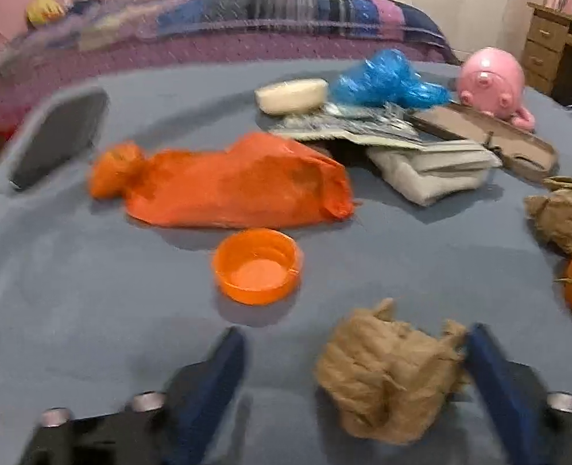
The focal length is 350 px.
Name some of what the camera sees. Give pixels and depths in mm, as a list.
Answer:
- orange cap (256, 273): 170 mm
- paper wad (390, 376): 97 mm
- table (67, 312): 153 mm

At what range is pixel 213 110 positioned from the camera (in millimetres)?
298

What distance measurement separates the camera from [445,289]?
15.9 centimetres

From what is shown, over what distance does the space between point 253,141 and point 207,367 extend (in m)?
0.143

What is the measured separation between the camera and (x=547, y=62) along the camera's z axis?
1540mm

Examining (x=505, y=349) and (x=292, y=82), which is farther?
(x=292, y=82)

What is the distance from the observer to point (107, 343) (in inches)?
5.58

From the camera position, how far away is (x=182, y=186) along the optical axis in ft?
0.686

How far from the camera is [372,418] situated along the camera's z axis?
0.315 feet

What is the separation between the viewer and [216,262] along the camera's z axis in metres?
0.164

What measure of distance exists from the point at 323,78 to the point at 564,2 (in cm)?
269.8

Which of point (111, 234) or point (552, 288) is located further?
point (111, 234)

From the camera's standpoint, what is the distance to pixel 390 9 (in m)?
1.025

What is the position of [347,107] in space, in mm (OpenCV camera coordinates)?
(52, -111, 297)

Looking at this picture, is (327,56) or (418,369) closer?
(418,369)

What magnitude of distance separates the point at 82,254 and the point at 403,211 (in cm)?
19.2

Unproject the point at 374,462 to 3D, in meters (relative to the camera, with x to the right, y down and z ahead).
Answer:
(0.027, 0.081, 0.102)

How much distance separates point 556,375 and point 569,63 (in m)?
2.263
